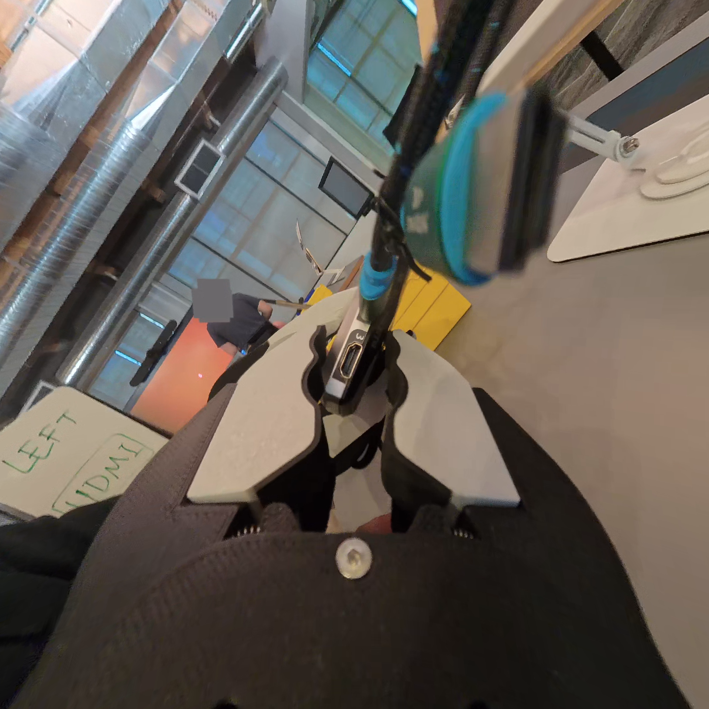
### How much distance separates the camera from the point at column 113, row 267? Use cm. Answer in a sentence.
In camera coordinates, the point at column 113, row 267 has a depth of 390.7 centimetres.

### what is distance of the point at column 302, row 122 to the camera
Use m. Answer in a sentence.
Seen from the camera, the point at column 302, row 122 lies at a depth of 4.576 metres.

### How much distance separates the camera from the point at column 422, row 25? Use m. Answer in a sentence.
The point at column 422, row 25 lies at roughly 0.326 metres from the camera.

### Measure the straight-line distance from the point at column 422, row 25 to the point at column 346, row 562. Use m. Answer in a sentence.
Measured point to point, the point at column 422, row 25 and the point at column 346, row 562 are 0.487 metres apart.

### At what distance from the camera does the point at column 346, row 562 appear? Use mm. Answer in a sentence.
The camera is separated from the point at column 346, row 562 by 51 millimetres.

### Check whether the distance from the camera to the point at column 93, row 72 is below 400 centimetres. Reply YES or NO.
YES

